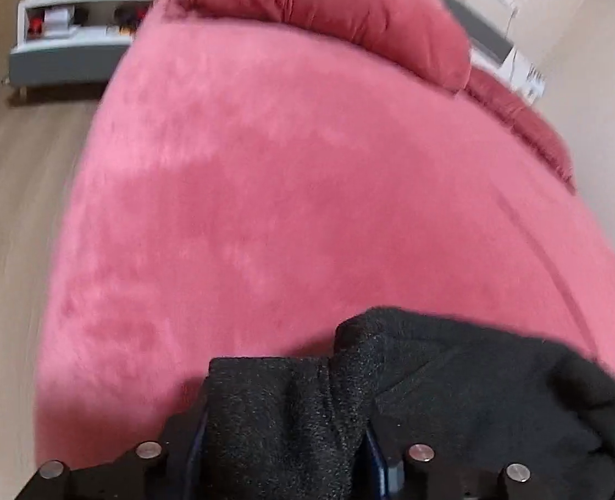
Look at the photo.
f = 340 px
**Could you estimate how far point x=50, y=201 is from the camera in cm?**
68.2 centimetres

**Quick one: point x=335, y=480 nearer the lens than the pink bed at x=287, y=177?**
yes

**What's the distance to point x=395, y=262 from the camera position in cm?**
24.8 centimetres

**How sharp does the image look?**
Somewhat soft and blurry

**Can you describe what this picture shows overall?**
A large pink, velvety piece of furniture, like a sofa or bed, fills most of the view, with cushions at its far end. Dark fabric lies at the near end, by the black gripper parts along the bottom edge. A wooden-looking floor and a low unit holding some items can be seen at the left.

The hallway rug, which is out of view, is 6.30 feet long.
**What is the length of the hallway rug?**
The hallway rug is 6.30 feet long.

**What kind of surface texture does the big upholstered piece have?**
Soft and velvety, with uneven shading

